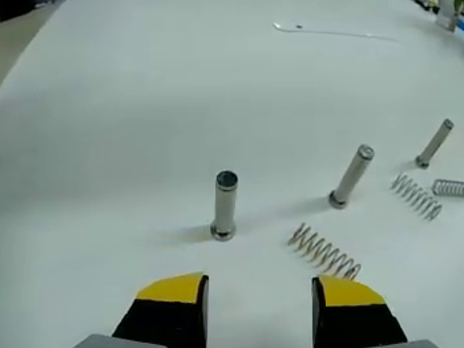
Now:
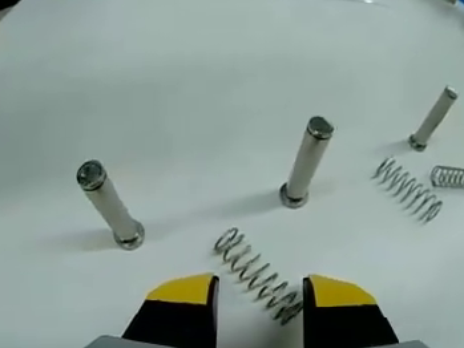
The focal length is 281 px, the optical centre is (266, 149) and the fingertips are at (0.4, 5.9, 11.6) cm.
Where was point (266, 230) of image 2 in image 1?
[323, 226]
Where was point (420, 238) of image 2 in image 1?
[424, 237]
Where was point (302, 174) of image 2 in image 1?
[348, 184]
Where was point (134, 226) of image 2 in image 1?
[229, 221]
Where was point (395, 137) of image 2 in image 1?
[405, 157]
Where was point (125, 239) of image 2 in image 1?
[222, 232]
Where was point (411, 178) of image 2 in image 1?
[419, 188]
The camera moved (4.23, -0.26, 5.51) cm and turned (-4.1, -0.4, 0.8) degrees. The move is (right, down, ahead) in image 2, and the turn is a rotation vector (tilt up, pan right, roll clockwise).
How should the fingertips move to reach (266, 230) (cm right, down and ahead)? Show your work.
Same point in image 1: (323, 226)
Lens distortion: small
With the camera's turn undone = (323, 226) rotated by (4.1, 0.4, -0.8) degrees = (325, 204)
Shift in x = 325 − 266 = 59 px
Pixels from centre = 325 − 266 = 59 px
Depth = (focal length × move right − pixels from centre × move ahead) ÷ shift = (281 × 4.23 − 59 × 5.51) ÷ 59 = (1188.63 − 325.09) ÷ 59 = 863.54 ÷ 59 = 14.6 cm
Right of the camera ≈ 0.0 cm
Down from the camera ≈ 4.4 cm
Offset = (right, down, depth) − fingertips = (0.0, 4.4, 14.6) − (0.4, 5.9, 11.6) = (-0.4, -1.5, 3.0) cm
Between the fingers? no
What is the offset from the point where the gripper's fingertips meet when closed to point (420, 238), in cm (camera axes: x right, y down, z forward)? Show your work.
Same point in image 1: (424, 237)
Lens distortion: too large to triangulate
Depth ≈ 15.2 cm
Right of the camera ≈ 9.8 cm
Down from the camera ≈ 5.6 cm
Offset = (right, down, depth) − fingertips = (9.8, 5.6, 15.2) − (0.4, 5.9, 11.6) = (9.4, -0.3, 3.6) cm
Between the fingers? no
